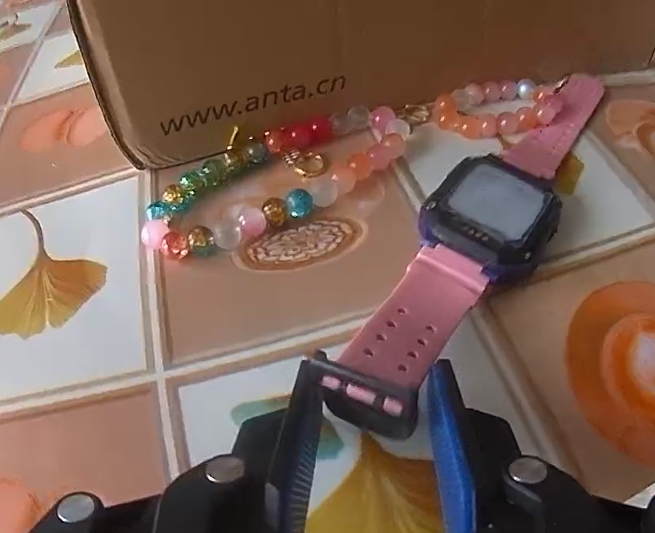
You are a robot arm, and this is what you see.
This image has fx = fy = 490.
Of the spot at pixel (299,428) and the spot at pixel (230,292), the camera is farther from the spot at pixel (230,292).
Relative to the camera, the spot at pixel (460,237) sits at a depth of 14.4 cm.
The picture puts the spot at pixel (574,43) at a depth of 21.0 cm.
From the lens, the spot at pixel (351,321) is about 14.8 cm away.
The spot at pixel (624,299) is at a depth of 14.6 cm.
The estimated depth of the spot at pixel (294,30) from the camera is 16.7 cm.
